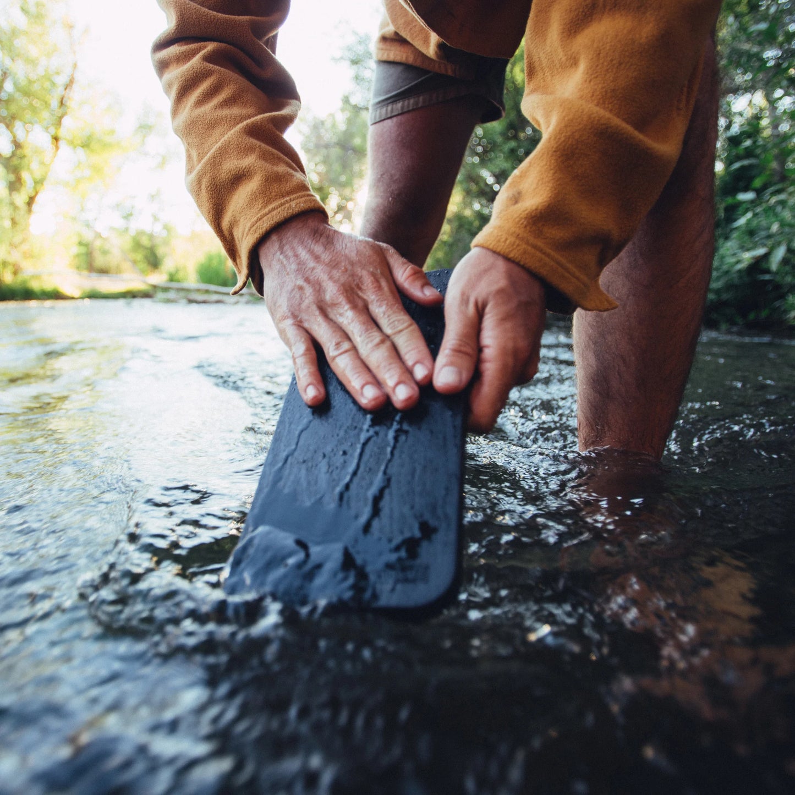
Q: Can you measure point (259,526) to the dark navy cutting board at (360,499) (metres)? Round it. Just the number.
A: 0.09
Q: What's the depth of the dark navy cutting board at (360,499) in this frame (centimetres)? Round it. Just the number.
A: 61
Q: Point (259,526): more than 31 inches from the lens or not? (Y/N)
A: N
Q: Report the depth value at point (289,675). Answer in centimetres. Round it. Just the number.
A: 48
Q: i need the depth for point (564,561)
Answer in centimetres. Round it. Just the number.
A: 61
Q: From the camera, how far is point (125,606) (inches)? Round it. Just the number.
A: 21
